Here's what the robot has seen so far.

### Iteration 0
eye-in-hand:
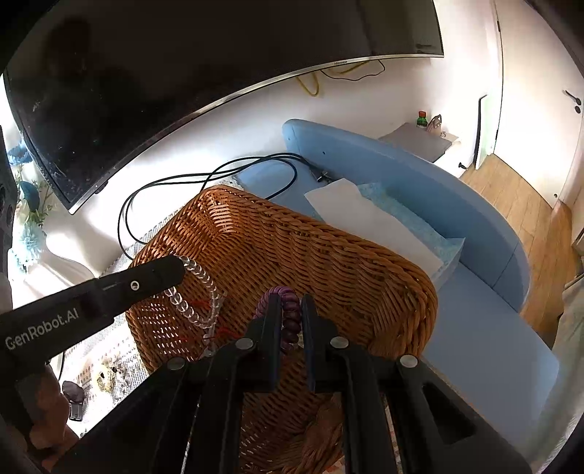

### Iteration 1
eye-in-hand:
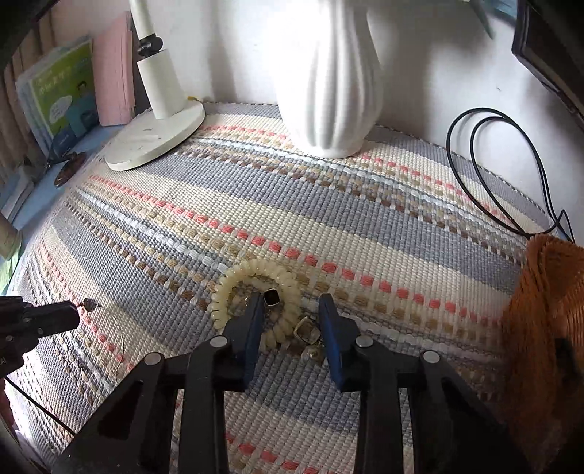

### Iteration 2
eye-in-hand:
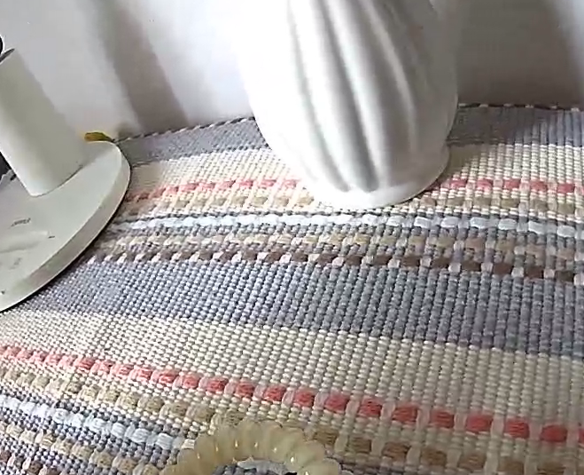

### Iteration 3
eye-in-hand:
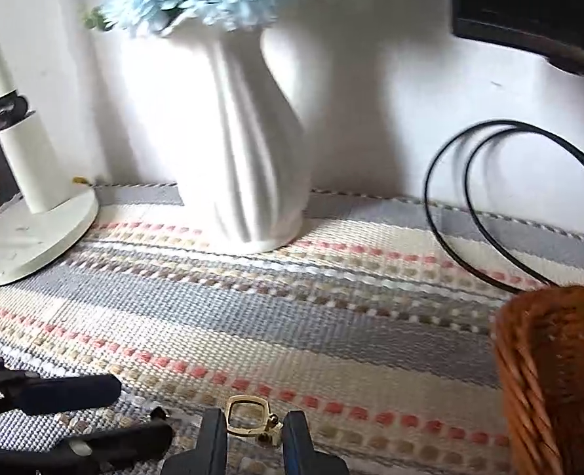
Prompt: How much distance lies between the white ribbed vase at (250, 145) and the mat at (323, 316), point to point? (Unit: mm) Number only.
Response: 110

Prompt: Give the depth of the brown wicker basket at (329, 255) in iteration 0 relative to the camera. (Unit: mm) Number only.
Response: 178

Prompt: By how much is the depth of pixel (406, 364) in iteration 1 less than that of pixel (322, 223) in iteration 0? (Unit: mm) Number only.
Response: 116

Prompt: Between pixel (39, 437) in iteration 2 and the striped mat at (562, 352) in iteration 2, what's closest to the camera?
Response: striped mat at (562, 352) in iteration 2

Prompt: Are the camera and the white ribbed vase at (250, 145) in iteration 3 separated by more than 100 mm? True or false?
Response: True

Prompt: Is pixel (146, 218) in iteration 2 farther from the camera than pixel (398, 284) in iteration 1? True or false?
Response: True

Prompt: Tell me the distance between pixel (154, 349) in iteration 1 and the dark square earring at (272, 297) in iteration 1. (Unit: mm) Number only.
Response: 86

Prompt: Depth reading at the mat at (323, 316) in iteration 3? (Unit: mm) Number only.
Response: 235

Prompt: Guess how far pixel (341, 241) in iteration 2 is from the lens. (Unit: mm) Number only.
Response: 247

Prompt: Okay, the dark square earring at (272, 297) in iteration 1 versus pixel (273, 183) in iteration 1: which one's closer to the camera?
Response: dark square earring at (272, 297) in iteration 1

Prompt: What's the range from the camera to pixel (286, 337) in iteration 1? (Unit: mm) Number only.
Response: 119

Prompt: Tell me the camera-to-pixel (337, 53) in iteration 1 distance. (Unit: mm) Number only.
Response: 111

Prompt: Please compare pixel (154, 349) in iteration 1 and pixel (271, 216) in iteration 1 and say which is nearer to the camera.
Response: pixel (154, 349) in iteration 1

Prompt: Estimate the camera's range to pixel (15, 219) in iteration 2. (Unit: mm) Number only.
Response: 350

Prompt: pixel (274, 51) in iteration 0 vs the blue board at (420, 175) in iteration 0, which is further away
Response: pixel (274, 51) in iteration 0

